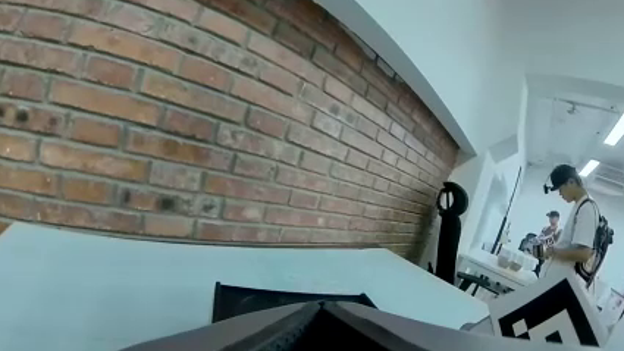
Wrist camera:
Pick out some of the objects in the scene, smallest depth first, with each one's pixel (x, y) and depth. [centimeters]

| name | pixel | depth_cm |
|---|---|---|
| black tray | [229, 301] | 25.0 |
| black cylindrical fan | [452, 201] | 104.9 |

